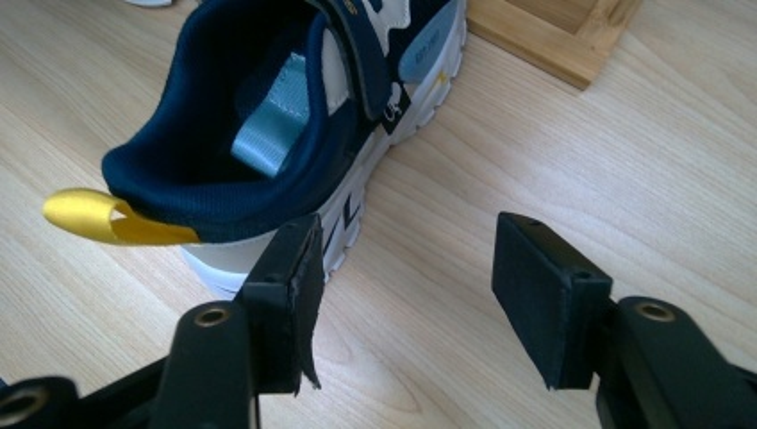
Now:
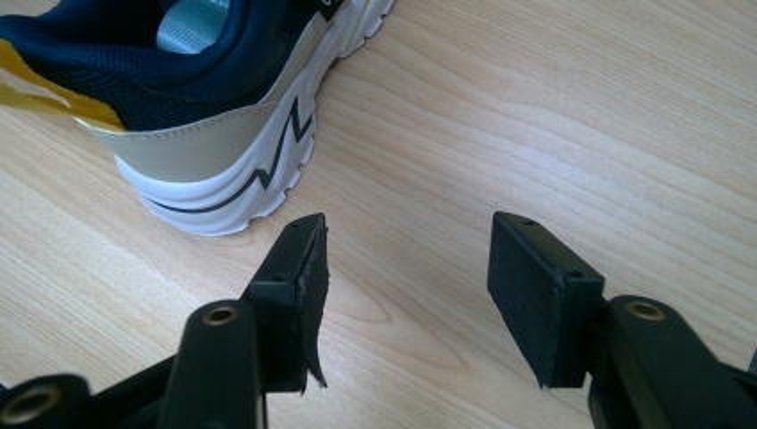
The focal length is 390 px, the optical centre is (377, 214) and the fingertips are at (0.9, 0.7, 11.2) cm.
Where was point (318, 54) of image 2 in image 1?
[375, 153]
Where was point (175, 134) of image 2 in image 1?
[244, 245]
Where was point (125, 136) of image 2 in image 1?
[199, 246]
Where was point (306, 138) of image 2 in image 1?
[353, 223]
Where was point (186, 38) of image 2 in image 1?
[263, 148]
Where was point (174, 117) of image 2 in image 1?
[245, 233]
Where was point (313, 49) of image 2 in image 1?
[371, 150]
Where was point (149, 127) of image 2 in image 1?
[221, 240]
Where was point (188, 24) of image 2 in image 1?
[265, 134]
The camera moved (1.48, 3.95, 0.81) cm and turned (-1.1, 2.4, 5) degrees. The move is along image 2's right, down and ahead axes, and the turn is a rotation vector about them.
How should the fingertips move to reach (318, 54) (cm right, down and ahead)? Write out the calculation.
Match in image 1: (375, 153)
Lens distortion: small
With the camera's turn undone = (375, 153) rotated by (1.1, -2.4, -5) degrees = (353, 146)
Shift in y = 146 - 54 = 92 px
Pixels from centre = 146 - 214 = -68 px
Depth = (focal length * move down - pixels from centre * move ahead) / shift = (390 * 3.95 - (-68) * 0.81) / 92 = (1540.5 - (-55.08)) / 92 = 1595.58 / 92 = 17.3 cm
Right of the camera = (x - centre x) * depth / focal length = (318 - 377) * 17.3 / 390 = -2.6 cm
Down from the camera = (y - centre y) * depth / focal length = (54 - 214) * 17.3 / 390 = -7.1 cm
Offset = (right, down, depth) - fingertips = (-2.6, -7.1, 17.3) - (0.9, 0.7, 11.2) = (-3.5, -7.8, 6.1) cm
Would the fingertips close on that exact spot? no
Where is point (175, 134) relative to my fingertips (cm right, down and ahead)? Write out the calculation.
Match in image 1: (244, 245)
Lens distortion: small
With the camera's turn undone = (244, 245) rotated by (1.1, -2.4, -5) degrees = (229, 250)
Shift in y = 250 - 134 = 116 px
Pixels from centre = 250 - 214 = 36 px
Depth = (focal length * move down - pixels from centre * move ahead) / shift = (390 * 3.95 - 36 * 0.81) / 116 = (1540.5 - 29.16) / 116 = 1511.34 / 116 = 13.0 cm
Right of the camera = (x - centre x) * depth / focal length = (175 - 377) * 13.0 / 390 = -6.7 cm
Down from the camera = (y - centre y) * depth / focal length = (134 - 214) * 13.0 / 390 = -2.7 cm
Offset = (right, down, depth) - fingertips = (-6.7, -2.7, 13.0) - (0.9, 0.7, 11.2) = (-7.6, -3.4, 1.8) cm
Would the fingertips close on that exact spot? no
